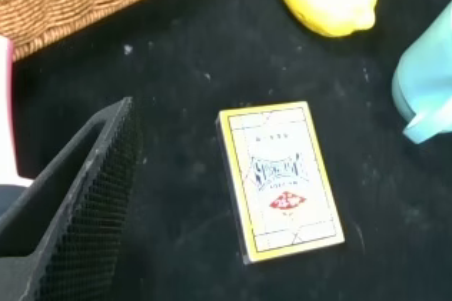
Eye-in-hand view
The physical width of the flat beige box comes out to 6.1cm.
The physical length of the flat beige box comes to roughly 9.6cm.
